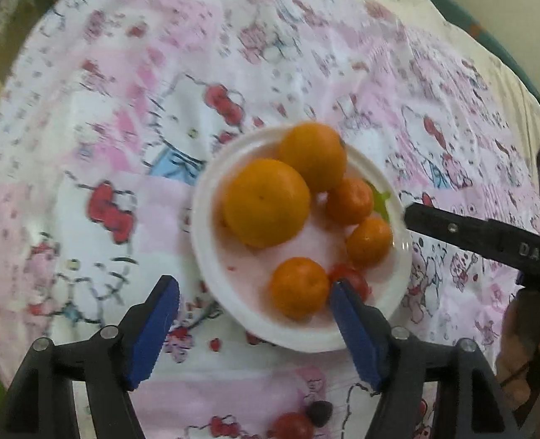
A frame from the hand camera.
Work out how far pixel (308, 125) is from the camera's viewpoint.
=> 197 millimetres
Please compute the straight-line distance between pixel (193, 86) and pixel (222, 330).
=> 234 millimetres
What depth does the camera see pixel (193, 86) at?
=> 236 millimetres
When you look at this picture and think about how far things are from the camera, which would you say is nearer, pixel (347, 204) or pixel (222, 330)?
=> Pixel (222, 330)
What's the distance to pixel (260, 60) from the camera position?
=> 277 millimetres
At what distance from the camera does pixel (62, 204) appear?
=> 141 millimetres
